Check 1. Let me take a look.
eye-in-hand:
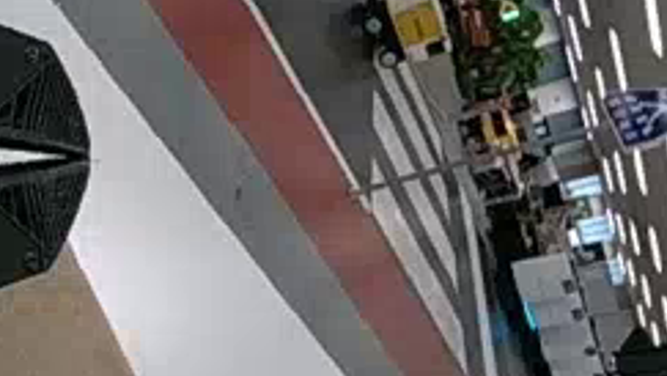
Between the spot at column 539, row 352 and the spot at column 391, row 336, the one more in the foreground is the spot at column 391, row 336.
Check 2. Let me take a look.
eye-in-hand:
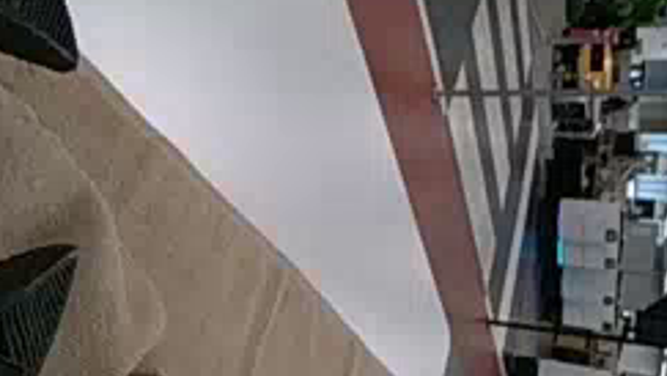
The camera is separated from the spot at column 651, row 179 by 1013 cm.
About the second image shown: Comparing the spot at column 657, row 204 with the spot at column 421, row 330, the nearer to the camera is the spot at column 421, row 330.
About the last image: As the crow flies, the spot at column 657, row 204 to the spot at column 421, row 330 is 1058 cm.
